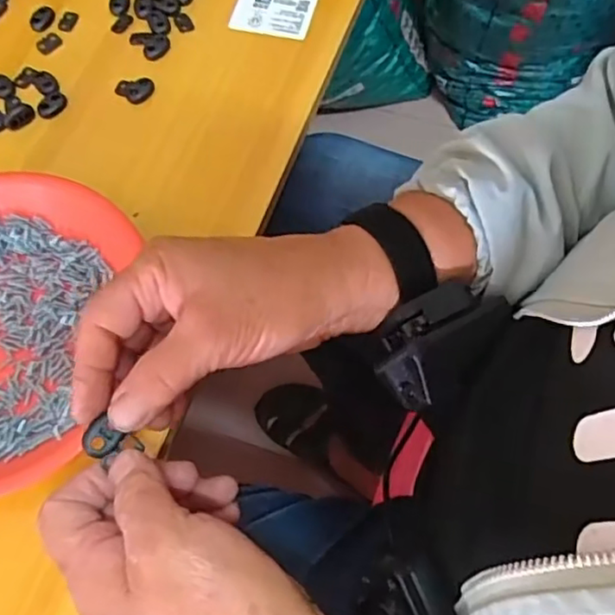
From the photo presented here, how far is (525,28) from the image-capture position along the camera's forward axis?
836 millimetres

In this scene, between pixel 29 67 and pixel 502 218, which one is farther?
pixel 29 67

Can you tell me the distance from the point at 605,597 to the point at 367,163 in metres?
0.351

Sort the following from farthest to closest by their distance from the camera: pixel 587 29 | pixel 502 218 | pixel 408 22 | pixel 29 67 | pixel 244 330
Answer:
pixel 408 22, pixel 587 29, pixel 29 67, pixel 502 218, pixel 244 330

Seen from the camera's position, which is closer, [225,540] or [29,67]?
[225,540]

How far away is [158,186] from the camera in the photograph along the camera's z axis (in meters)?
0.419

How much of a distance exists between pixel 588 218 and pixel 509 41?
664 mm

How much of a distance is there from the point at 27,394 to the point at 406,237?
230 millimetres

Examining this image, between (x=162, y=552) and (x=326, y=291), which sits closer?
(x=162, y=552)

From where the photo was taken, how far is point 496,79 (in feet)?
3.078

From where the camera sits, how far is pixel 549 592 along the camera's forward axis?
178 millimetres

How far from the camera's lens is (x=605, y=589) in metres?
0.167

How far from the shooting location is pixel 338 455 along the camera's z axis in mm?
699

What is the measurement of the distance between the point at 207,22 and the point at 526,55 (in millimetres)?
593

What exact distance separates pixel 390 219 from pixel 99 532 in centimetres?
18.4

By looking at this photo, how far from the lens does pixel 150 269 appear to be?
0.862 feet

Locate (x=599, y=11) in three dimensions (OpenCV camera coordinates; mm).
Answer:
(384, -390, 810)

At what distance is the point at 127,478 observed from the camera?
0.822ft

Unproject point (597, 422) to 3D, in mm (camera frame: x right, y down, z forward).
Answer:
(93, 37, 197)

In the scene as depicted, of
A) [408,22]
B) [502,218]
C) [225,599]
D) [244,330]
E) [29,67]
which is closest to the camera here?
[225,599]

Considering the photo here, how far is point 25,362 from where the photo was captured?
0.357 m

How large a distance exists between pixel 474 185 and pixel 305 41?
0.231 metres

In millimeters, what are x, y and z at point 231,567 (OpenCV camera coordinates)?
(-27, 94, 223)
